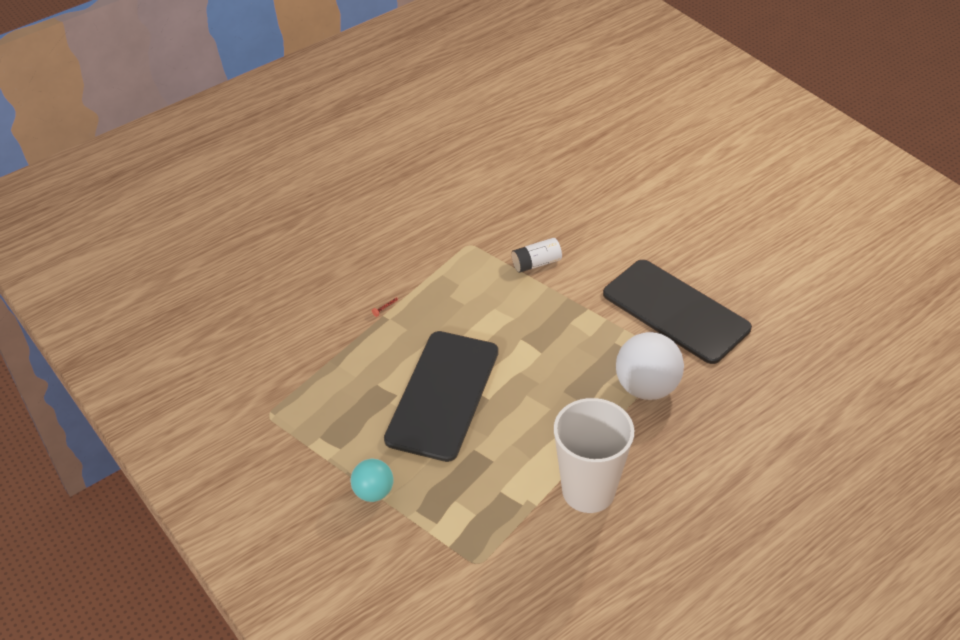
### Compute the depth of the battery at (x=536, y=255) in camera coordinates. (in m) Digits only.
1.31

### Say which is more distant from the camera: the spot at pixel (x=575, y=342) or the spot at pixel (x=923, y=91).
spot at pixel (x=923, y=91)

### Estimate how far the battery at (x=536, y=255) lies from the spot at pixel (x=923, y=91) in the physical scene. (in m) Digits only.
1.55

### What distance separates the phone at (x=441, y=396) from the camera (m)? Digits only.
1.20

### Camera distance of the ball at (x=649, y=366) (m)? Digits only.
1.15

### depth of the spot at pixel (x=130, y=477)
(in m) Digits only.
1.15

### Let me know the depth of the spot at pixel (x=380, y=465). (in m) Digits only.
1.10

